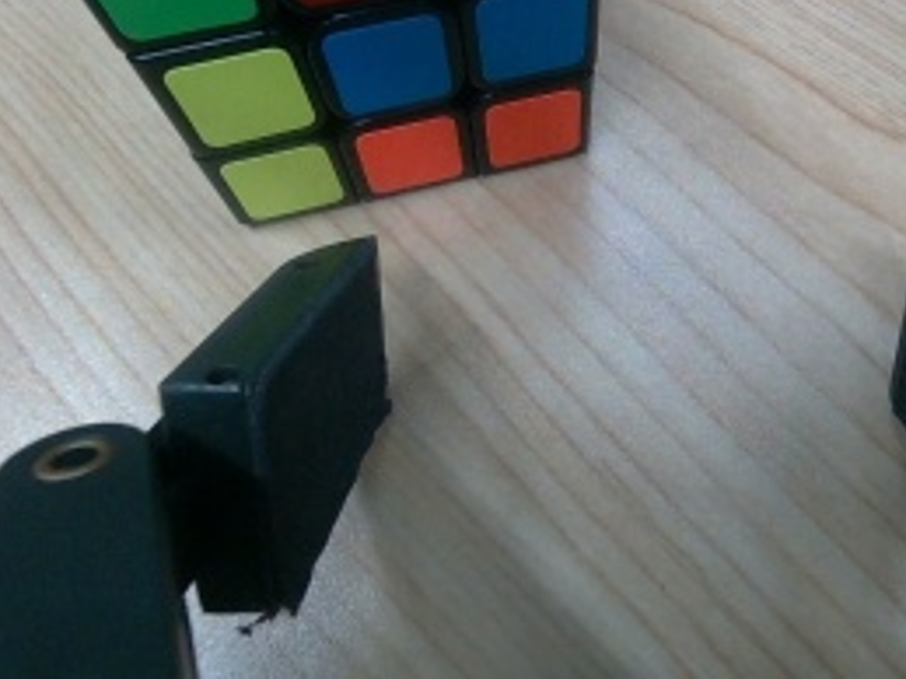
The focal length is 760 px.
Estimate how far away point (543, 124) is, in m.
0.113
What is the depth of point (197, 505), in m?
0.063
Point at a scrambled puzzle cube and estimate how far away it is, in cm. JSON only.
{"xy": [351, 12], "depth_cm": 8.7}
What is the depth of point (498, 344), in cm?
10.7
